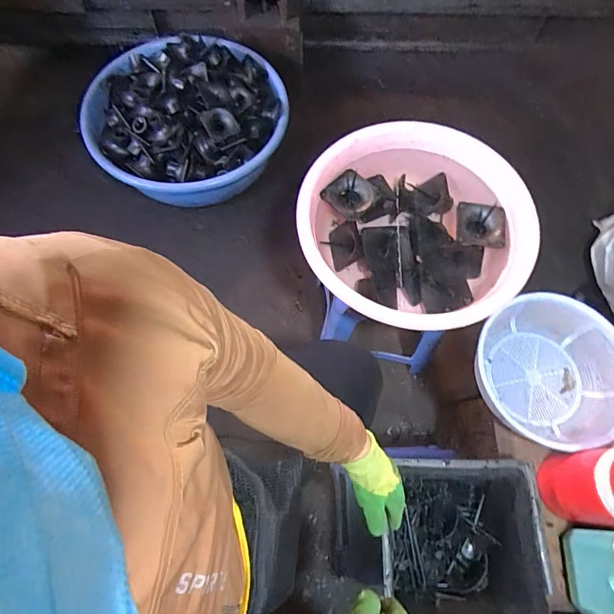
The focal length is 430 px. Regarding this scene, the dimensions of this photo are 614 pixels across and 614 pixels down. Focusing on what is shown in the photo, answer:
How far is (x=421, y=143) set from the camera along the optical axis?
878mm

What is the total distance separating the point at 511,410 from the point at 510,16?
1596 millimetres

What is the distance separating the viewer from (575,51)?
1629 millimetres

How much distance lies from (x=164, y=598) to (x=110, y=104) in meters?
1.572

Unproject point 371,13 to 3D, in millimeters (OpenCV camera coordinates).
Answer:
(248, -1127, 1652)

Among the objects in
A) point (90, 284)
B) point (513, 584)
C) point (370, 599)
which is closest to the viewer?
point (90, 284)

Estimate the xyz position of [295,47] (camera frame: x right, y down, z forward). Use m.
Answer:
(-0.038, -0.842, 1.394)

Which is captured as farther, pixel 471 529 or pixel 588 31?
pixel 588 31

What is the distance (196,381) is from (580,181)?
6.625ft

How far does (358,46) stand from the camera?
1.751 metres

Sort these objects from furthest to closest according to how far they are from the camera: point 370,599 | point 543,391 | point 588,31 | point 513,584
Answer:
point 588,31, point 543,391, point 513,584, point 370,599

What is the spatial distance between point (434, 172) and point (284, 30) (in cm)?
86.5

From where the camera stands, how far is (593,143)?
1698mm

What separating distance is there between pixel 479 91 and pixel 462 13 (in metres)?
0.288

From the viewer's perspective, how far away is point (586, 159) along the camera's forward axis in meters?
1.738

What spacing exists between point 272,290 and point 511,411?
2.725 ft

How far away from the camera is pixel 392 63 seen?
5.831ft

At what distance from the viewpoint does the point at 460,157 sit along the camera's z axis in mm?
870

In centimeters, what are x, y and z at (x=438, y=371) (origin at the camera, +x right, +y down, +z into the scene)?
(38.0, 18.7, 124.7)

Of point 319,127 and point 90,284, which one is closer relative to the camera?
point 90,284

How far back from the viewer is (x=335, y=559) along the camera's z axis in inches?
41.43

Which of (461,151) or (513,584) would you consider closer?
(513,584)

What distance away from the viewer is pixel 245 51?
1.473m
